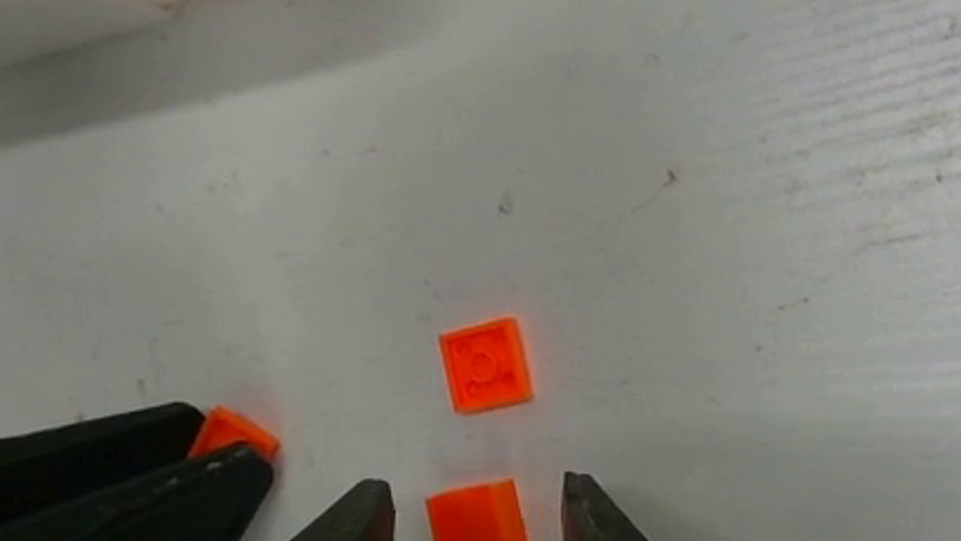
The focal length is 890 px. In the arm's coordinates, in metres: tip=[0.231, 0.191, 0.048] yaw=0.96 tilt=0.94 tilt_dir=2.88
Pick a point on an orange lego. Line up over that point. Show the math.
Orange lego: pixel (477, 526)
Spot straight below the gripper: (540, 478)
Error right in the image ≈ -0.012 m
Error up in the image ≈ -0.009 m
Image right, in the arm's axes = (cos(yaw), sin(yaw)) = (cos(0.96), sin(0.96)) = (0.574, 0.819)
Image up, in the arm's axes = (-sin(yaw), cos(yaw)) = (-0.819, 0.574)
Move = error right × image right + error up × image up = -0.012 × (0.574, 0.819) + (-0.009) × (-0.819, 0.574) = (0.000, -0.015) m
New position = tip + move = (0.231, 0.191) + (0.000, -0.015) = (0.231, 0.176) m
Length of the move = √(0.000² + (-0.015)²) = 0.015 m
Lined up to begin with (within 0.02 m)? 0.015 < 0.02, so yes
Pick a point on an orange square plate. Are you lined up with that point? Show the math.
Orange square plate: pixel (488, 367)
Spot straight below the gripper: (540, 478)
Error right in the image ≈ -0.009 m
Error up in the image ≈ 0.022 m
Image right, in the arm's axes = (cos(yaw), sin(yaw)) = (cos(0.96), sin(0.96)) = (0.574, 0.819)
Image up, in the arm's axes = (-sin(yaw), cos(yaw)) = (-0.819, 0.574)
Move = error right × image right + error up × image up = -0.009 × (0.574, 0.819) + 0.022 × (-0.819, 0.574) = (-0.023, 0.005) m
New position = tip + move = (0.231, 0.191) + (-0.023, 0.005) = (0.208, 0.196) m
Length of the move = √((-0.023)² + 0.005²) = 0.024 m
Lined up (within 0.02 m)? 0.024 ≥ 0.02, so no
